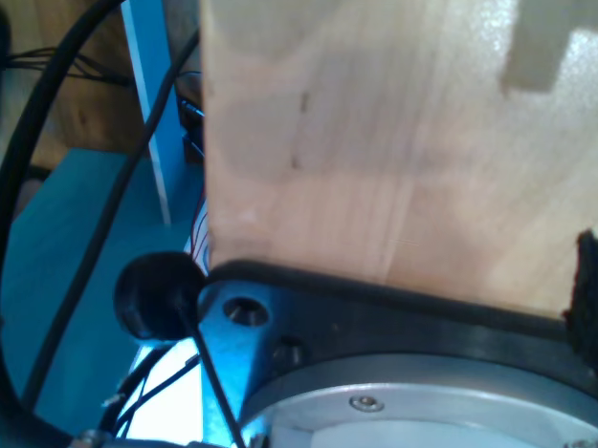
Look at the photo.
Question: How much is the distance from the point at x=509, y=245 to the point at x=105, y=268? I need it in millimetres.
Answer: Roughly 1173 mm in a straight line.

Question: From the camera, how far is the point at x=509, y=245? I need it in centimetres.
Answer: 12.1 cm, roughly.

